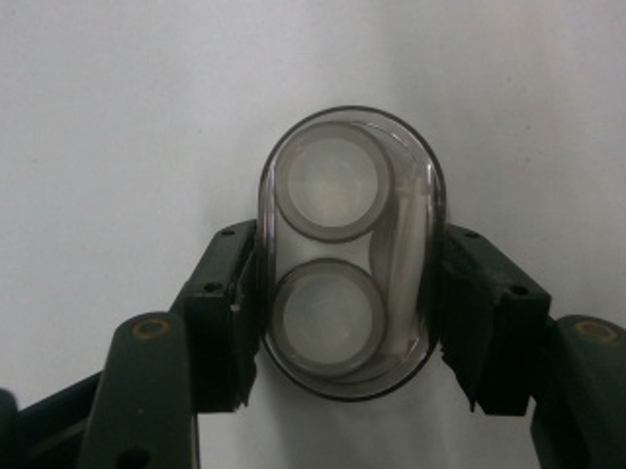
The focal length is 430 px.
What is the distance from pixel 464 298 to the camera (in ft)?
0.249

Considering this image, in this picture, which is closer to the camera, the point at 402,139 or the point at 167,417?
the point at 167,417

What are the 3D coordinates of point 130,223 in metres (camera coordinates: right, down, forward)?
(-0.048, -0.003, 0.109)

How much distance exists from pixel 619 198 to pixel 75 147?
5.64 inches

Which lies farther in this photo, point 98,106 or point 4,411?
point 98,106

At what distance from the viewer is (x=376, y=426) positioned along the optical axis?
0.111 meters

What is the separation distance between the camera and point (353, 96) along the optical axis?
0.112m

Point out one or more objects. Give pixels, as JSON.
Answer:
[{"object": "clear oval case", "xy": [349, 255]}]

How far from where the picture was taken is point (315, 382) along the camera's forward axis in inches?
3.20

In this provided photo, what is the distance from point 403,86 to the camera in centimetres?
11.2

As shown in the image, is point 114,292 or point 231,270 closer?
point 231,270

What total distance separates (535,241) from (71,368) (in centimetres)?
12.5

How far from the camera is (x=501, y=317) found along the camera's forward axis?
0.218 feet

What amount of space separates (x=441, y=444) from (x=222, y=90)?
0.357ft

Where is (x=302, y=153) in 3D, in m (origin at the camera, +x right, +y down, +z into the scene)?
(-0.002, -0.015, 0.080)

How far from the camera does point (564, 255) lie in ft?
0.369

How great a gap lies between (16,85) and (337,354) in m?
0.107

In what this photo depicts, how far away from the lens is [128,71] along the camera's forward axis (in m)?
0.110
